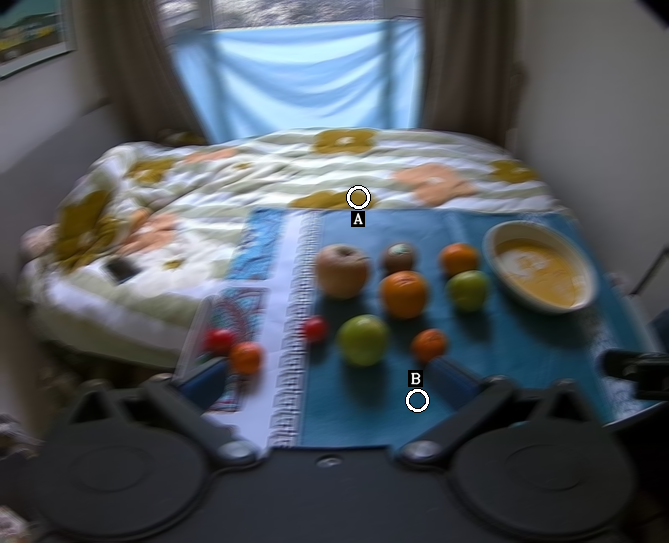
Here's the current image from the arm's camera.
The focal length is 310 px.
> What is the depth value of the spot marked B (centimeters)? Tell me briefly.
Approximately 31.5 centimeters.
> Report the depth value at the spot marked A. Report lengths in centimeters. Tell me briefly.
Roughly 95.4 centimeters from the viewpoint.
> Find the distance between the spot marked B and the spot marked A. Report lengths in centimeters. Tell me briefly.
Around 75.9 centimeters.
